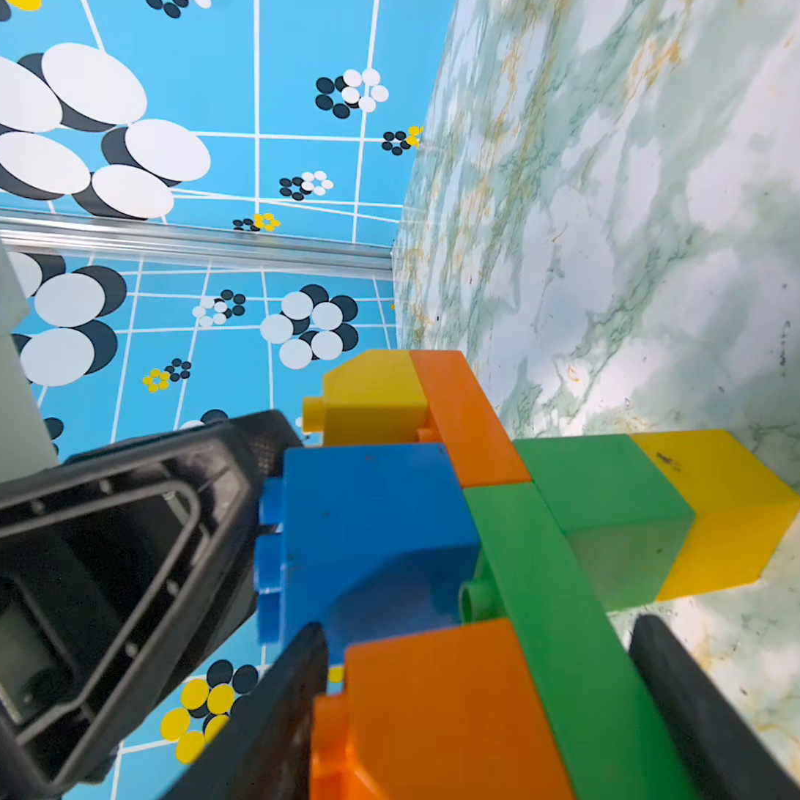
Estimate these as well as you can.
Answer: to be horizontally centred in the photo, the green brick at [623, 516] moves left.
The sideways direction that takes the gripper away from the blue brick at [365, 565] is right.
